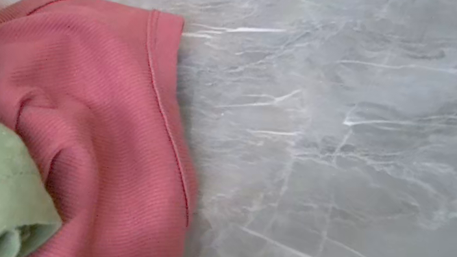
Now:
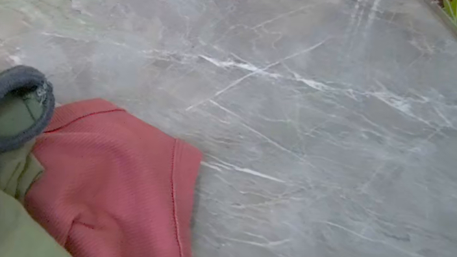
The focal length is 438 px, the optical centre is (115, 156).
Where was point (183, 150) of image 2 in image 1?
[158, 20]
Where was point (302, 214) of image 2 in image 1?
[311, 59]
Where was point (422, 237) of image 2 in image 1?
out of view
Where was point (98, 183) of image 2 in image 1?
[56, 64]
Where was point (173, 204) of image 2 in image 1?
[151, 74]
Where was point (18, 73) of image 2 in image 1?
out of view
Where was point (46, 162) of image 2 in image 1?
out of view
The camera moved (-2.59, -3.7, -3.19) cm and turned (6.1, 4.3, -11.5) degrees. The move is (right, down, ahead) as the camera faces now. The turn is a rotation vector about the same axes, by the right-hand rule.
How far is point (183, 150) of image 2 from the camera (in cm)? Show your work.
Same point in image 1: (158, 20)
Lens distortion: small, but non-square pixels can throw off triangulation
Depth by eye ≈ 27.9 cm
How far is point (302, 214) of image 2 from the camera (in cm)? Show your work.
Same point in image 1: (311, 59)
Lens distortion: small, but non-square pixels can throw off triangulation
Depth by eye ≈ 27.3 cm
